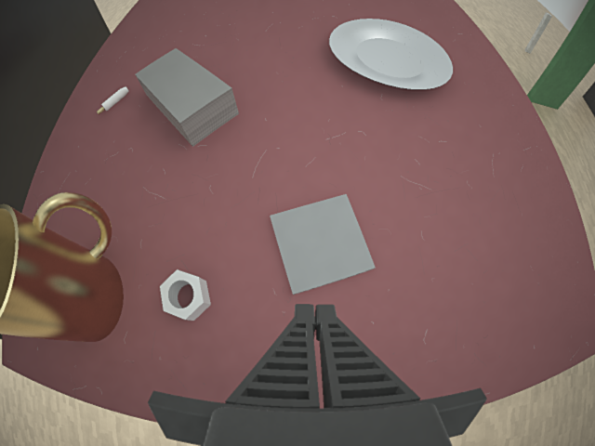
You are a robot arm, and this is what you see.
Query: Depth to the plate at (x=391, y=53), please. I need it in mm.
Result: roughly 298 mm
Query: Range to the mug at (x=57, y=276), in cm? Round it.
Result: roughly 13 cm
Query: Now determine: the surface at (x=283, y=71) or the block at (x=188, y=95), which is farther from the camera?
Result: the surface at (x=283, y=71)
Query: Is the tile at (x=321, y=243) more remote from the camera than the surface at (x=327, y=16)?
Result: no
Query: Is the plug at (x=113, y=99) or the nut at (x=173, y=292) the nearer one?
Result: the nut
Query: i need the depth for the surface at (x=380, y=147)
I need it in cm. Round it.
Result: roughly 25 cm
